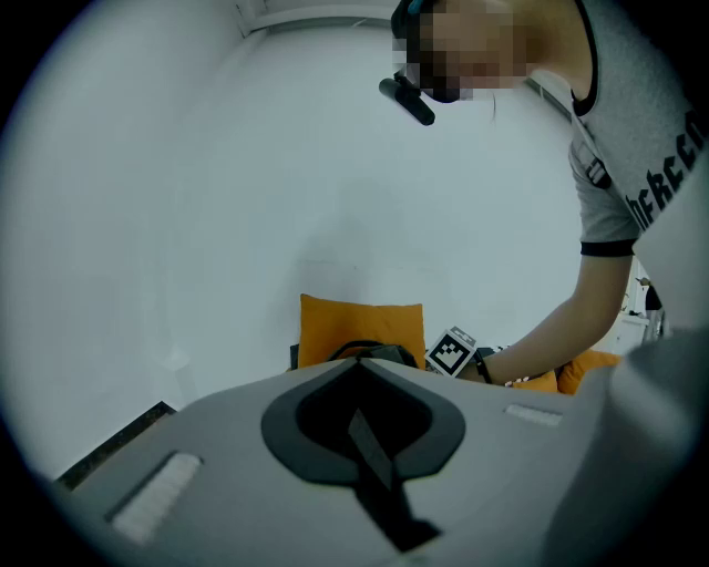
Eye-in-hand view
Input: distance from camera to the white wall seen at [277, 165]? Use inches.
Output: 21.0 in.
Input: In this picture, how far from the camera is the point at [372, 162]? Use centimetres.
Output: 54.5 cm.
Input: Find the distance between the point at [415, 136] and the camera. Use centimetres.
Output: 54.0 cm.
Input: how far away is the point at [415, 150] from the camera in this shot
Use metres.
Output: 0.544 m.
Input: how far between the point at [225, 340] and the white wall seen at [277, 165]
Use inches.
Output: 28.1 in.
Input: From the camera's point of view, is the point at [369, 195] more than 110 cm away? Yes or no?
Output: No.
